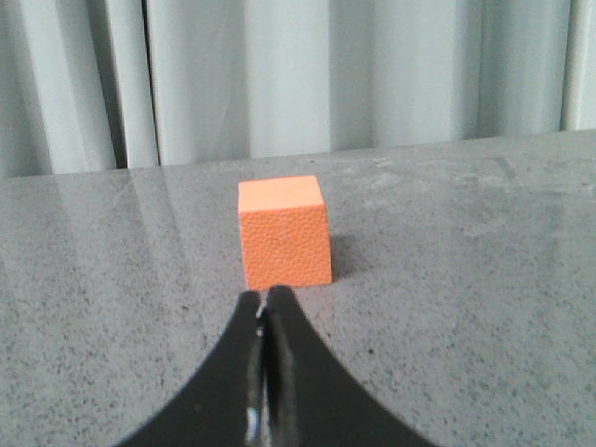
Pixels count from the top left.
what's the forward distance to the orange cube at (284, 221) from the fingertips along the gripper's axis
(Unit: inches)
8.1
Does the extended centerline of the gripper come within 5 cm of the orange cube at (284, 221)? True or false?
false
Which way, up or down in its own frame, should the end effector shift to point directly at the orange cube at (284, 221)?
down
